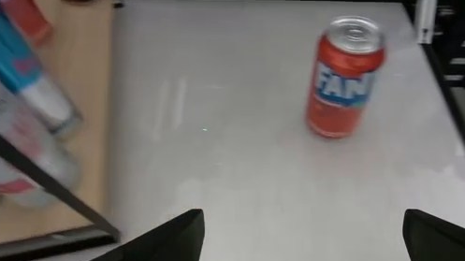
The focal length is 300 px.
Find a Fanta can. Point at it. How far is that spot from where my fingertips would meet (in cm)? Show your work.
Where the fingertips would meet: at (300, 221), depth ≈ 11.0 cm
Fanta can: at (344, 78), depth ≈ 27.5 cm
Ahead = object depth − fingertip depth = 27.5 − 11.0 = 16.5 cm
Right of the fingertips ≈ 5.5 cm
Down from the fingertips ≈ -10.2 cm
Total distance = √(ahead² + right² + down²) = √(16.5² + 5.5² + (-10.2)²) = 20.2 cm
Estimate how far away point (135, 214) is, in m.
0.302
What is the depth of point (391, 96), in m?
0.398
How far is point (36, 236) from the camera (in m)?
0.243
